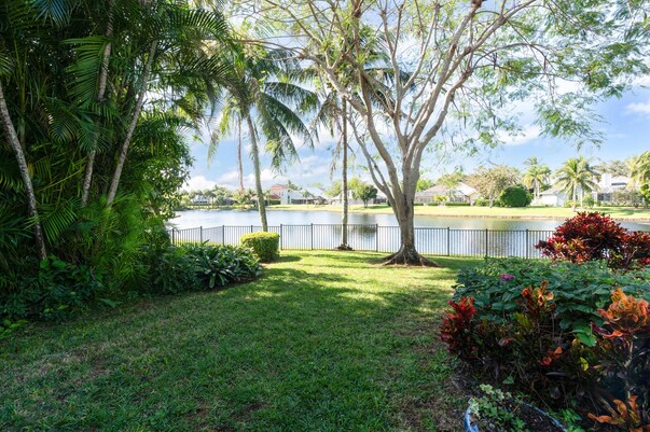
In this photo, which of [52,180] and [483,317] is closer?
[483,317]

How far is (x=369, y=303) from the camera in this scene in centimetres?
473

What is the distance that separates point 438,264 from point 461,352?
21.5 feet

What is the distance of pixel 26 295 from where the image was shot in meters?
3.80

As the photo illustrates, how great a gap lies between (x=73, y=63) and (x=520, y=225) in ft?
88.0

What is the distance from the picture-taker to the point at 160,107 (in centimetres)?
561

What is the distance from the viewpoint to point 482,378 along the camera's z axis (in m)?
2.47

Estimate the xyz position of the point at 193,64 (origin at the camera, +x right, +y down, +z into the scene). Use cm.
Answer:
(-213, -246, 508)

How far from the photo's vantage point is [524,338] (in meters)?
2.07

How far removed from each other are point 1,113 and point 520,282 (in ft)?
17.6

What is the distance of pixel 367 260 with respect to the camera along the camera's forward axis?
9555 mm

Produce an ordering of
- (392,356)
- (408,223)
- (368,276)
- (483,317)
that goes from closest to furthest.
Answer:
(483,317), (392,356), (368,276), (408,223)

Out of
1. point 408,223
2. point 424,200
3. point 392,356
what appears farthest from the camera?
point 424,200

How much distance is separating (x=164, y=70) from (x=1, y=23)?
1.88 m

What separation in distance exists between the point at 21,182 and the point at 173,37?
257 centimetres

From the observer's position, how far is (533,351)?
2064 millimetres

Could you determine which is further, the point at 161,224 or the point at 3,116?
the point at 161,224

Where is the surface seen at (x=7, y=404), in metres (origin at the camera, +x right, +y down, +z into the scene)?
(-2.30, 1.37, 2.30)

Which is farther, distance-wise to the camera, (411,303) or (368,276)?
(368,276)

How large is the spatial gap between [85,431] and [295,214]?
1447 inches

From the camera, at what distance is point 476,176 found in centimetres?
4482

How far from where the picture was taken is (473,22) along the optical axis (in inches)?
304

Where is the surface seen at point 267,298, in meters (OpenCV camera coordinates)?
(-0.90, 1.31, 5.00)
